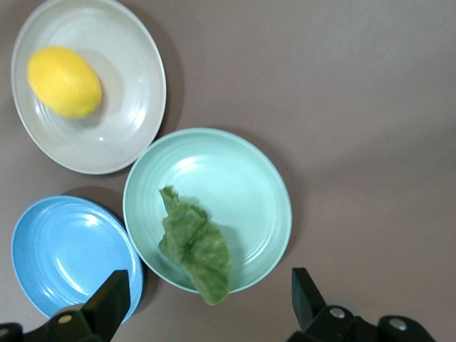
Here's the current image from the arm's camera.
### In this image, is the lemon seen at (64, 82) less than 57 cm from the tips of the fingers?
yes

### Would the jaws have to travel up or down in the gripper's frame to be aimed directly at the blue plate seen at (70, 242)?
down

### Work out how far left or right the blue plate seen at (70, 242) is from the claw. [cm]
left by 21.1 cm

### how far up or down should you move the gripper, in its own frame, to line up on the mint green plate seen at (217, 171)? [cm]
up by 4.2 cm

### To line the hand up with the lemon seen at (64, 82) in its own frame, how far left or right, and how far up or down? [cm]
left by 15.6 cm and up by 13.7 cm

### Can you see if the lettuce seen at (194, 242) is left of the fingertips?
yes

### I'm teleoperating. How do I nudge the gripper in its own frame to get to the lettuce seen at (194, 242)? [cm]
left by 2.9 cm, down by 4.0 cm and forward by 15.4 cm

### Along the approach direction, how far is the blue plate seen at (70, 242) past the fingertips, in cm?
21.5 cm

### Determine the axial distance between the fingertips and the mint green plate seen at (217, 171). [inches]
6.3 in

